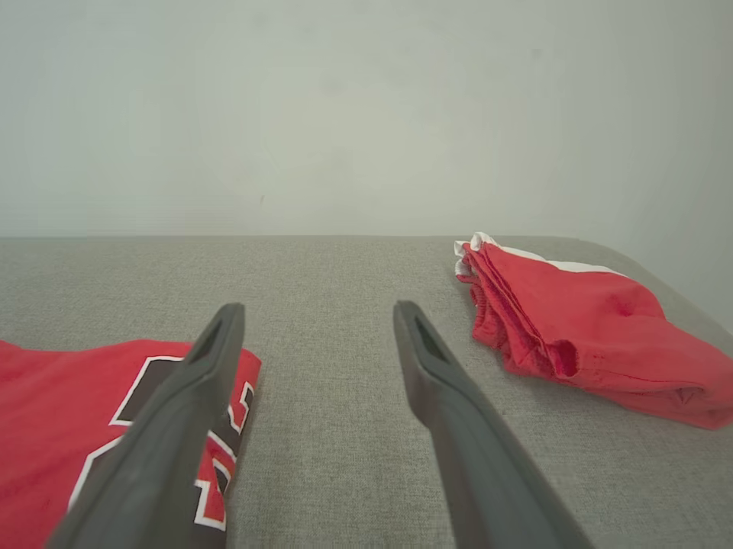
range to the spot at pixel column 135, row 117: 526mm
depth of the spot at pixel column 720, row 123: 570mm
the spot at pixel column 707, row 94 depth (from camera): 551mm
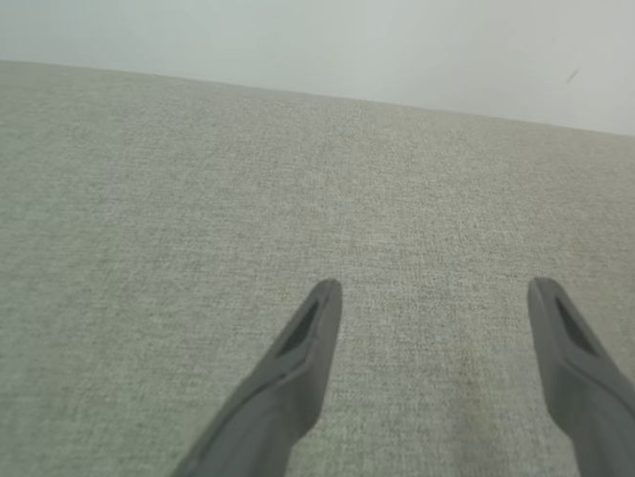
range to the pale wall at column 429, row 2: 439mm
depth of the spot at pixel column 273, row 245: 177mm
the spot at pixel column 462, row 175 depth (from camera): 230mm
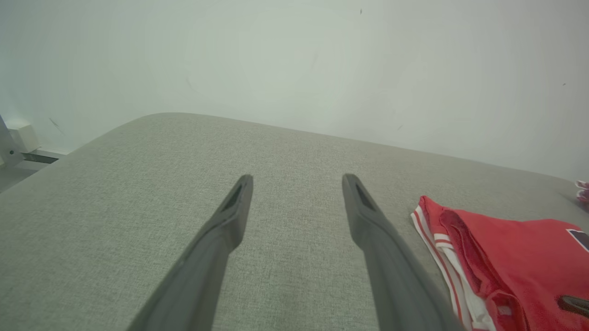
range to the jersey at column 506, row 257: 204mm
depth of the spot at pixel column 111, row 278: 171mm
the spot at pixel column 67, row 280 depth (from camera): 165mm
